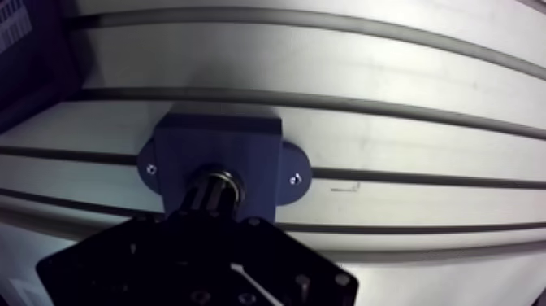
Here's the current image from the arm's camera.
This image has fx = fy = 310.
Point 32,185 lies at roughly 22.6 centimeters from the camera.
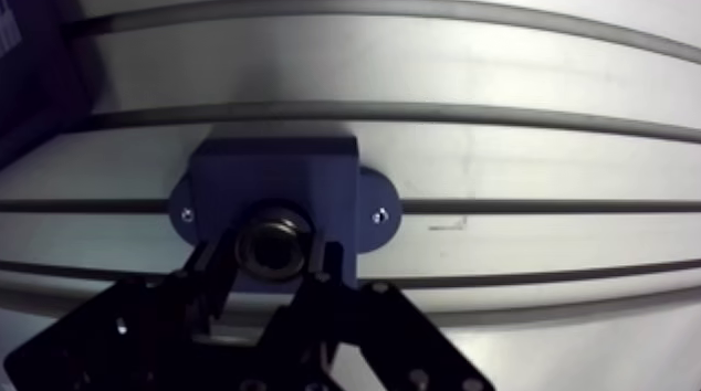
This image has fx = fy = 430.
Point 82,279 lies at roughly 23.7 centimeters from the camera.
